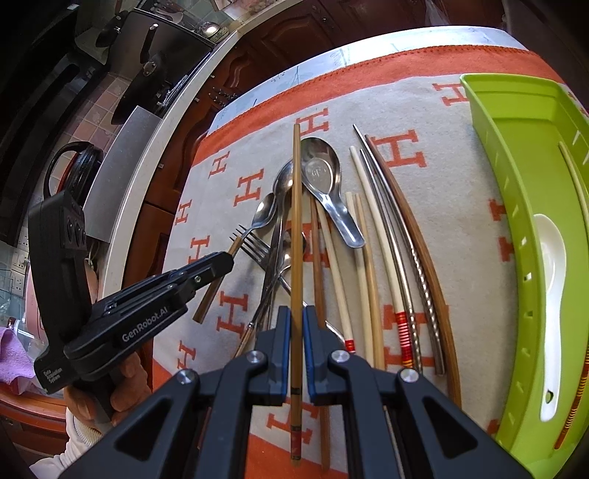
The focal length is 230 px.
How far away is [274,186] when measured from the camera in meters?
0.219

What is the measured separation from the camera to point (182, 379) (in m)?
0.061

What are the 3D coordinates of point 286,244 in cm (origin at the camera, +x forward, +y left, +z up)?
(19.8, 0.8, 0.9)

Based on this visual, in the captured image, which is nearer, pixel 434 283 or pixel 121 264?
pixel 434 283

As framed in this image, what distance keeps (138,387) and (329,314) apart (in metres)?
0.162

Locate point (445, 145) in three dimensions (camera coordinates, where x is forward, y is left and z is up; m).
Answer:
(0.139, -0.123, 0.089)

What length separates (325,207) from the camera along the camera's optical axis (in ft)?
0.583

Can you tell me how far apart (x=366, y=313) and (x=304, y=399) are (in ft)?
0.280

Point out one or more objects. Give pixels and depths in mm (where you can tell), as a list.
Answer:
- brown bamboo chopstick (296, 206): 135 mm
- fork (254, 244): 225 mm
- white spoon (550, 279)
- green slotted tray (515, 155)

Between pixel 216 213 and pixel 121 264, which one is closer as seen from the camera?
pixel 216 213

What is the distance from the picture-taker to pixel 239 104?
15.51 inches

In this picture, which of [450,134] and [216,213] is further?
[216,213]

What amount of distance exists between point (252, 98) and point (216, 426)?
48.7cm

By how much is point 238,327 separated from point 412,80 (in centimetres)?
32.7

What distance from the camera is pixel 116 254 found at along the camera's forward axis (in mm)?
334

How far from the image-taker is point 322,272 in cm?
17.6

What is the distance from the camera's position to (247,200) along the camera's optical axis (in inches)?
10.17

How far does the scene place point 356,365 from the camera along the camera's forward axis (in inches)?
2.86
